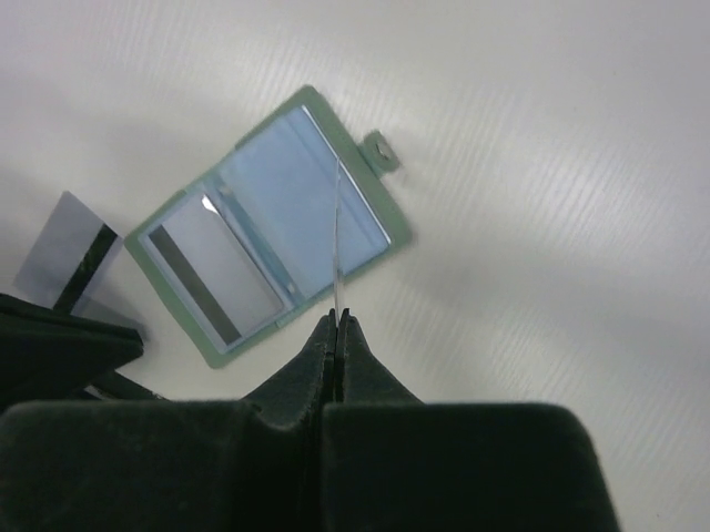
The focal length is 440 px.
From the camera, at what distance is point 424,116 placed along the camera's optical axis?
0.782 feet

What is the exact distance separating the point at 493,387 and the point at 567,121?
153mm

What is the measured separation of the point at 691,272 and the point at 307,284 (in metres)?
0.208

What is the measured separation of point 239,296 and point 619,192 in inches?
8.73

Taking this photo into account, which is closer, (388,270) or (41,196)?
(388,270)

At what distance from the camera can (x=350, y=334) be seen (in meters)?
0.124

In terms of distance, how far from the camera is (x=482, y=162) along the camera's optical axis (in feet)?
0.777

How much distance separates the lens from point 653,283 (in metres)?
0.231

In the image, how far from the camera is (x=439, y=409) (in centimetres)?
3.4

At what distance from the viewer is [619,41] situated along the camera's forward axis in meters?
0.216

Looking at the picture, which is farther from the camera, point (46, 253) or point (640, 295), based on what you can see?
point (46, 253)

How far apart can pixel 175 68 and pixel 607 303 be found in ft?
0.931

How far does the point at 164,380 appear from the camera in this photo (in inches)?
11.62

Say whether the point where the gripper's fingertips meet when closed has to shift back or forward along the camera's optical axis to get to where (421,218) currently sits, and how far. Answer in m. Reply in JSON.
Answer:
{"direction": "forward", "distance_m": 0.098}

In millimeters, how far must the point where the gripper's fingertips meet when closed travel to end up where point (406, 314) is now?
114

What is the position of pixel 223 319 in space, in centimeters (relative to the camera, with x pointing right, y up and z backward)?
(-8.4, -3.2, -27.2)

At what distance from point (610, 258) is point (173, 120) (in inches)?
10.44

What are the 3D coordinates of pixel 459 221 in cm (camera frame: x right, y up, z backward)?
(5.7, 2.6, -24.4)

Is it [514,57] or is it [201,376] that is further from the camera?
[201,376]

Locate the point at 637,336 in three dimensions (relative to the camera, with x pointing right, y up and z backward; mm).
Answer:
(154, -37, -237)

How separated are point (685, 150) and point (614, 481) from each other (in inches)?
7.43

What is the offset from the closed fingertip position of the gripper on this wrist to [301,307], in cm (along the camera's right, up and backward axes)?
(-2.8, -0.4, -11.4)

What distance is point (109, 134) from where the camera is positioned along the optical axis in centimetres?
27.4

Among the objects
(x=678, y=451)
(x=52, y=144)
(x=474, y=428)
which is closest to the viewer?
(x=474, y=428)

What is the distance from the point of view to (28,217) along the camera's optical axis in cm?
29.4

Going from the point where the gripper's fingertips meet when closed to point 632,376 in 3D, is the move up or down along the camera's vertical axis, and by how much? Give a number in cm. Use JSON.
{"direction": "down", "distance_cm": 4.1}

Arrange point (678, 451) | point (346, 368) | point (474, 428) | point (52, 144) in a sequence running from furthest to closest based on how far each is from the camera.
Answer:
point (52, 144), point (678, 451), point (346, 368), point (474, 428)
